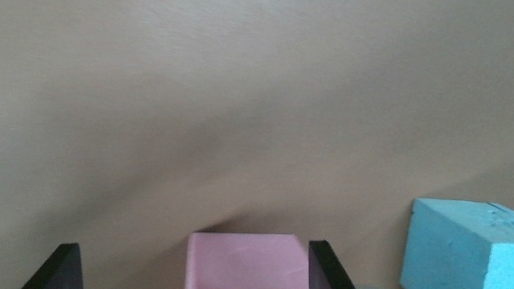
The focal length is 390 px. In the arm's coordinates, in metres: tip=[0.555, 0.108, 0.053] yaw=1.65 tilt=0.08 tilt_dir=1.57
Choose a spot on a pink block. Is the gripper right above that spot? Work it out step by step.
Pink block: pixel (246, 279)
Going straight down, the gripper lands at: (193, 197)
Error right in the picture ~ 0.024 m
Error up in the picture ~ -0.026 m
Picture right, in the arm's axes = (cos(yaw), sin(yaw)) = (cos(1.65), sin(1.65)) = (-0.079, 0.997)
Picture up, in the arm's axes = (-sin(yaw), cos(yaw)) = (-0.997, -0.079)
Move = error right * picture right + error up * picture up = 0.024 * (-0.079, 0.997) + (-0.026) * (-0.997, -0.079) = (0.024, 0.026) m
New position = tip + move = (0.555, 0.108) + (0.024, 0.026) = (0.579, 0.134) m
Distance to move = sqrt(0.024**2 + 0.026**2) = 0.035 m
Lined up (within 0.02 m)? 0.035 >= 0.02, so no
